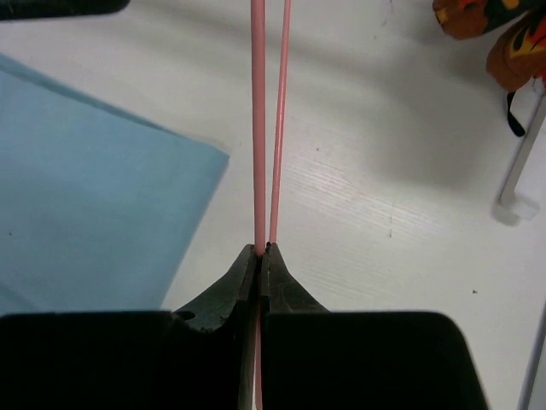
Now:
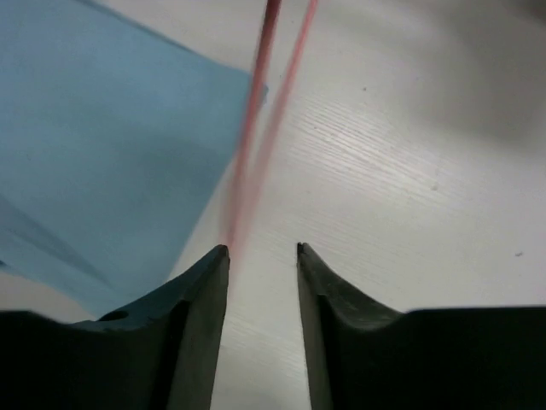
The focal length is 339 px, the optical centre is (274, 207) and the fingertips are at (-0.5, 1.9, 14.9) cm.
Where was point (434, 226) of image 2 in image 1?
[392, 271]
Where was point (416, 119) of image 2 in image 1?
[367, 172]
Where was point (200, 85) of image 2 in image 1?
[168, 157]
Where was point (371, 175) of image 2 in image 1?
[329, 228]
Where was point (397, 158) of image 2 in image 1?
[352, 210]
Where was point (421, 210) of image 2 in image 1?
[379, 257]
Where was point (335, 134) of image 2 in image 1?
[294, 192]
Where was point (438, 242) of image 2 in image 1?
[397, 285]
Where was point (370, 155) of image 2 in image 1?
[327, 209]
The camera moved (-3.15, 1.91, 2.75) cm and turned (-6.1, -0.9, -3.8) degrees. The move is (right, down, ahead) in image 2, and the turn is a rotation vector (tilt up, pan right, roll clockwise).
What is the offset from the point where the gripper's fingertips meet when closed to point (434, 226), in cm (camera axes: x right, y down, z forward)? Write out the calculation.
In image 1: (392, 271)
Lens distortion: small
Without the rotation = (392, 271) rotated by (6.1, 0.9, 3.8) degrees = (393, 242)
Shift in x = 393 - 434 = -41 px
Pixels from centre = 393 - 274 = 119 px
Depth = (focal length * move right - pixels from centre * move ahead) / shift = (339 * (-3.15) - 119 * 2.75) / (-41) = (-1067.85 - 327.25) / (-41) = -1395.1 / (-41) = 34.0 cm
Right of the camera ≈ 16.3 cm
Down from the camera ≈ 2.0 cm
Offset = (right, down, depth) - fingertips = (16.3, 2.0, 34.0) - (-0.5, 1.9, 14.9) = (16.8, 0.1, 19.1) cm
If I closed now, would that point be between the fingertips? no
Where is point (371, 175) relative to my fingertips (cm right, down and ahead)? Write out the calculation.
In image 1: (329, 228)
Lens distortion: small
Without the rotation = (329, 228) rotated by (6.1, 0.9, 3.8) degrees = (334, 196)
Shift in x = 334 - 371 = -37 px
Pixels from centre = 334 - 274 = 60 px
Depth = (focal length * move right - pixels from centre * move ahead) / shift = (339 * (-3.15) - 60 * 2.75) / (-37) = (-1067.85 - 165) / (-37) = -1232.85 / (-37) = 33.3 cm
Right of the camera = (x - centre x) * depth / focal length = (371 - 274) * 33.3 / 339 = 9.5 cm
Down from the camera = (y - centre y) * depth / focal length = (175 - 207) * 33.3 / 339 = -3.1 cm
Offset = (right, down, depth) - fingertips = (9.5, -3.1, 33.3) - (-0.5, 1.9, 14.9) = (10.0, -5.0, 18.4) cm
If I closed now, would that point be between the fingertips? no
